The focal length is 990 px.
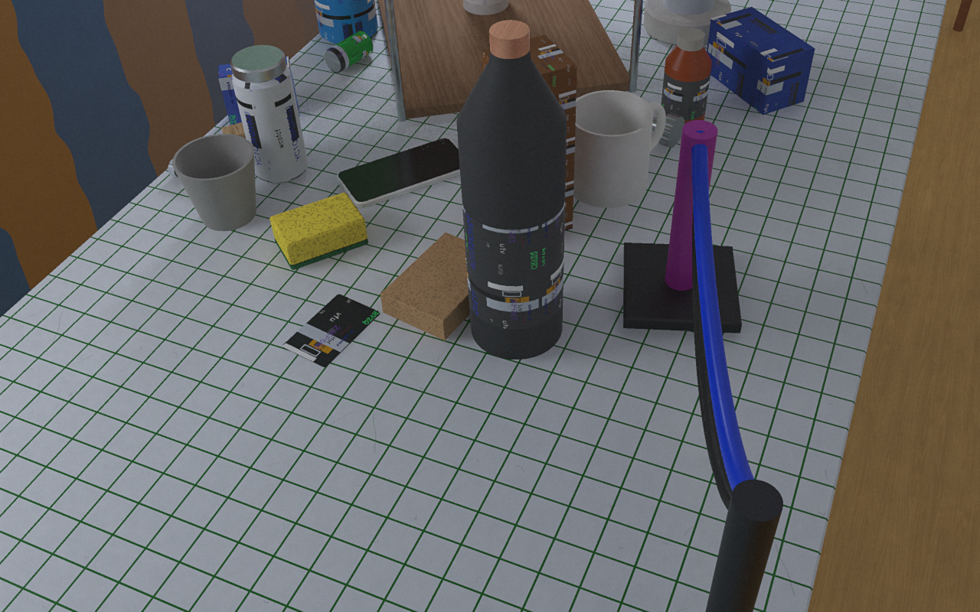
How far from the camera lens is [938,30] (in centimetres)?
133.0

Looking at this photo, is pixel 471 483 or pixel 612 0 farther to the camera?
pixel 612 0

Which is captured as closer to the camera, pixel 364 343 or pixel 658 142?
pixel 364 343

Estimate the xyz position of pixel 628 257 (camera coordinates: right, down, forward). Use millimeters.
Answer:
(140, -49, 993)

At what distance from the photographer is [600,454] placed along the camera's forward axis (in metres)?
0.833

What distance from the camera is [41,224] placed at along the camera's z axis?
1388 millimetres

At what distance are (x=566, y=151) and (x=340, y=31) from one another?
50.6 cm

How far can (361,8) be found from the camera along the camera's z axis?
132.7 cm

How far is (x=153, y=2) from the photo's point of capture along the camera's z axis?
1.480 m

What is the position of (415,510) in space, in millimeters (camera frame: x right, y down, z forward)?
(-60, 166, 799)

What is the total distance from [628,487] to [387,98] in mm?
657

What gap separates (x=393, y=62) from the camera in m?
1.159

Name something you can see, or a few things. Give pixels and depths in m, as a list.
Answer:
- bottle (687, 76): 1.129 m
- cup (223, 193): 1.027 m

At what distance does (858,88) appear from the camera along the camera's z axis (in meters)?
1.233

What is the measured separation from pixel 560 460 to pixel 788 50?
2.022 ft

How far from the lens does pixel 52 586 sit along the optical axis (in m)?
0.760

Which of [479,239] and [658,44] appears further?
[658,44]

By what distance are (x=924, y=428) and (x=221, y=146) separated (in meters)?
1.433
